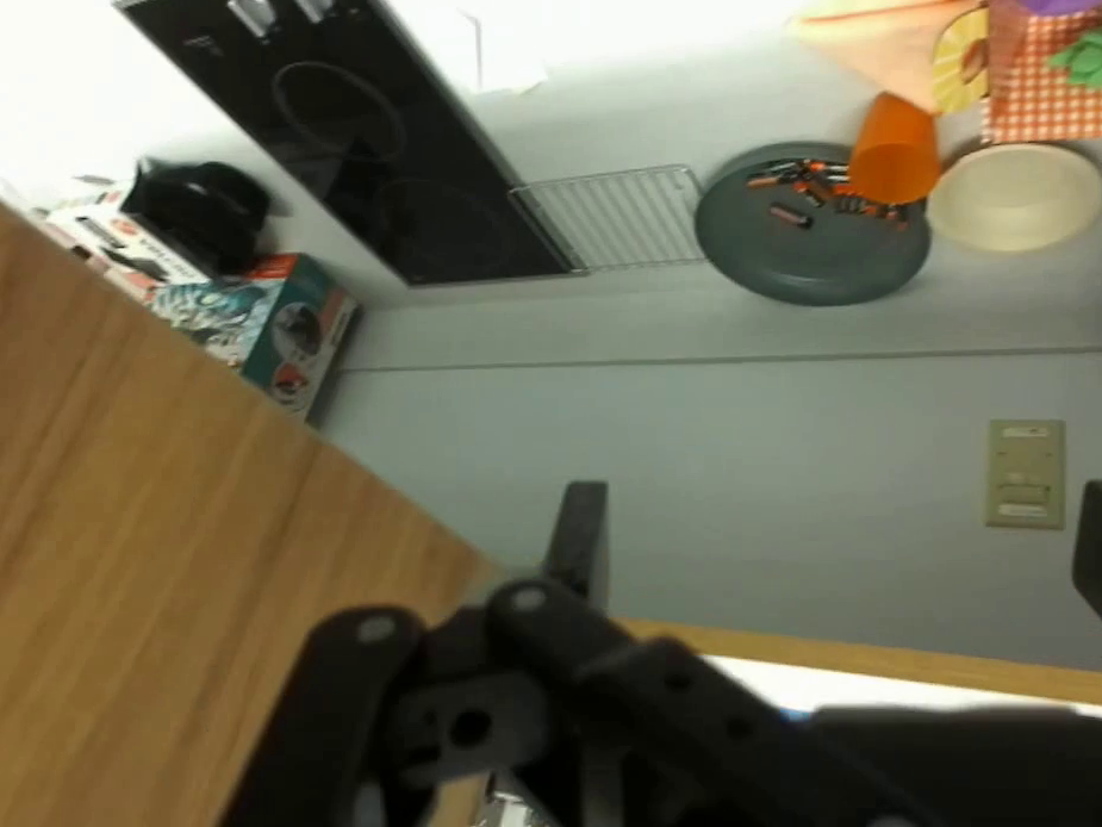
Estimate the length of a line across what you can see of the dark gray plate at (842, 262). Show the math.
True size ≈ 24.7 cm
Edge pixels: (696, 224), (926, 224)
Size in pixels = 926 − 696 = 230 px
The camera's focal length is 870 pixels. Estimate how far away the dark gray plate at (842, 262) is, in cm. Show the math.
Distance from the camera = focal length × true size / size in pixels = 870 × 24.7 / 230 = 93.4 cm
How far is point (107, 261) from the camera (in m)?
1.305
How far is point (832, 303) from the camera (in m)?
1.034
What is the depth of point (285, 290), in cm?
123.9
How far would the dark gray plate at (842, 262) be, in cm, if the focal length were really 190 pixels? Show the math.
Distance from the camera = focal length × true size / size in pixels = 190 × 24.7 / 230 = 20.4 cm
